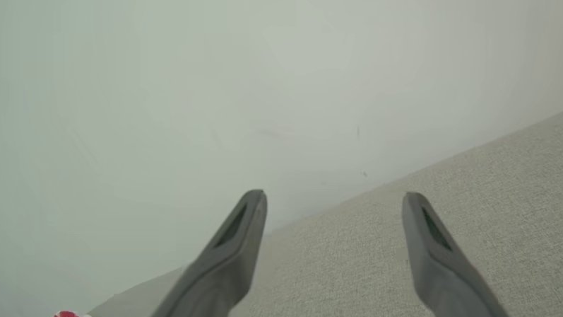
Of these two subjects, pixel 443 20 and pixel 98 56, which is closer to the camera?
pixel 443 20

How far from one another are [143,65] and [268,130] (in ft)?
0.839

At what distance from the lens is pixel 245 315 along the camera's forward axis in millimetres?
343

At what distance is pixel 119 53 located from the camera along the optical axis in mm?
684

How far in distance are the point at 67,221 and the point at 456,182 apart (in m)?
0.912

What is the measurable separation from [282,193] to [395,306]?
1.684 ft

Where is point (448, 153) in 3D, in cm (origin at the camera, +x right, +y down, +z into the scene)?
(32.0, -0.9, 63.3)

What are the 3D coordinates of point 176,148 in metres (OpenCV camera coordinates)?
(-0.212, -0.021, 0.757)

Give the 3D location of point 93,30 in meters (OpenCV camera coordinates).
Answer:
(-0.336, -0.231, 0.674)

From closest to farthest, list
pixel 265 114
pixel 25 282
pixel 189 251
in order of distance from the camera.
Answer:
pixel 265 114, pixel 189 251, pixel 25 282

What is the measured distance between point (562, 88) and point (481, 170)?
1.245ft

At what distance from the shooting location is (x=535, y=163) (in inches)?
11.43

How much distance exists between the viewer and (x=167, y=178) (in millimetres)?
798

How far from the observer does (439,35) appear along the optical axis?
542 millimetres

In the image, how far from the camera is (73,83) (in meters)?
0.735

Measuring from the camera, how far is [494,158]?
1.087ft

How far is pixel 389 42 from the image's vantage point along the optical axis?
1.859 feet

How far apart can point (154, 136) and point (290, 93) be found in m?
0.301

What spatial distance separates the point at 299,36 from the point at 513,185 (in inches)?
16.90

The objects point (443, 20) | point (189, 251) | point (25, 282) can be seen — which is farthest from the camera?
point (25, 282)

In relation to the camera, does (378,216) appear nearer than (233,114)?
Yes

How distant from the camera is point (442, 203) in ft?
1.041

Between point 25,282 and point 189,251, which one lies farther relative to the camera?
point 25,282
